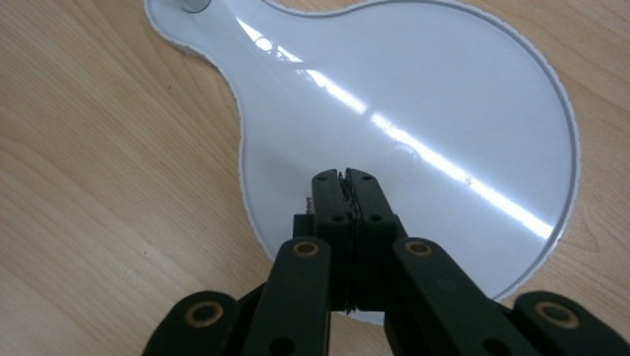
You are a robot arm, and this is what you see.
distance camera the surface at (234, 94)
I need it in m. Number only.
0.175
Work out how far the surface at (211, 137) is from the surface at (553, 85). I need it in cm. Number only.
18.1
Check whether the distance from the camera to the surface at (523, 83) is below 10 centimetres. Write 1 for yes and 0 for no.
0
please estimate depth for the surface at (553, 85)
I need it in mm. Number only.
156
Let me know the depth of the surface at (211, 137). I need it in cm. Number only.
19.0
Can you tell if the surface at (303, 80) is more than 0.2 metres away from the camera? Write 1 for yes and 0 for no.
0
